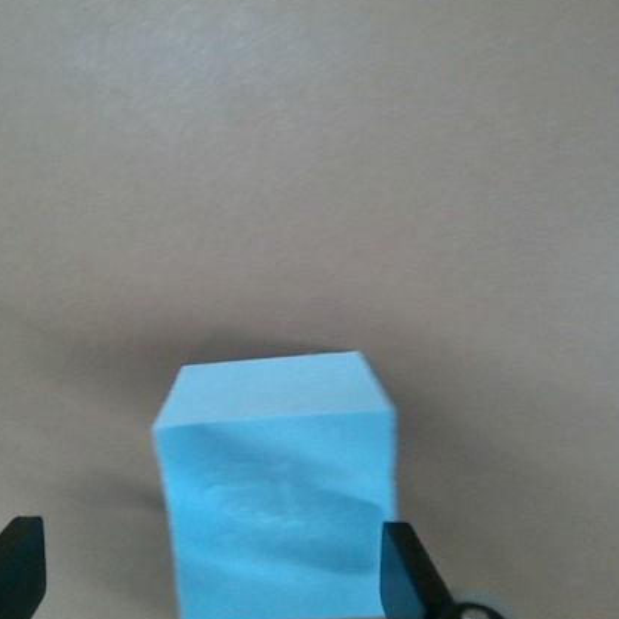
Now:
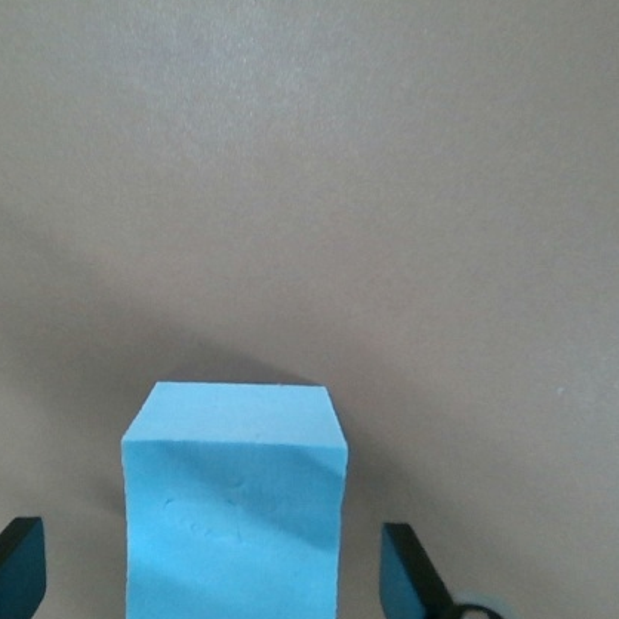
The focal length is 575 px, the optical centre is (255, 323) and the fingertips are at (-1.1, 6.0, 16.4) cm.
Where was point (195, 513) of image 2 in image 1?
[239, 494]
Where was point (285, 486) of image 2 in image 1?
[330, 457]
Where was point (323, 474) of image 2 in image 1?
[369, 440]
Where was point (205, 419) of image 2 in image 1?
[234, 397]
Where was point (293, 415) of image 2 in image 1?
[330, 383]
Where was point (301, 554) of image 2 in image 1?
[353, 527]
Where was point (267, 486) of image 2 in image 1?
[311, 459]
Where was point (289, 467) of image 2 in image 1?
[332, 437]
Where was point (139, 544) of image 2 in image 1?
[184, 530]
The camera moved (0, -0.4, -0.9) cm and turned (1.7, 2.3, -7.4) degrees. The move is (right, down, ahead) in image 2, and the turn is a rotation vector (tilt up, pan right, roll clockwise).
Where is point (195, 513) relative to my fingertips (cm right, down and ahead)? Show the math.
Same point in image 1: (239, 494)
Lens distortion: small
With the camera's turn undone = (239, 494) rotated by (-1.7, -2.3, 7.4) degrees = (192, 508)
Disparity in y = 508 − 513 = -5 px, too small to triangulate
Depth by eye ≈ 15.6 cm
Right of the camera = (x − centre x) × depth ÷ focal length = (195 − 255) × 15.6 ÷ 575 = -1.6 cm
Down from the camera = (y − centre y) × depth ÷ focal length = (513 − 323) × 15.6 ÷ 575 = 5.2 cm
From the fingertips = (right, down, depth) − fingertips = (-1.6, 5.2, 15.6) − (-1.1, 6.0, 16.4) = (-0.5, -0.8, -0.8) cm
Between the fingers? yes
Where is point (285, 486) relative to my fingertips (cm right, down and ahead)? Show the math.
Same point in image 1: (330, 457)
Lens distortion: small
With the camera's turn undone = (330, 457) rotated by (-1.7, -2.3, 7.4) degrees = (288, 482)
Disparity in y = 482 − 486 = -4 px, too small to triangulate
Depth by eye ≈ 15.5 cm
Right of the camera = (x − centre x) × depth ÷ focal length = (285 − 255) × 15.5 ÷ 575 = 0.8 cm
Down from the camera = (y − centre y) × depth ÷ focal length = (486 − 323) × 15.5 ÷ 575 = 4.4 cm
From the fingertips = (right, down, depth) − fingertips = (0.8, 4.4, 15.5) − (-1.1, 6.0, 16.4) = (1.9, -1.6, -0.9) cm
Between the fingers? maybe
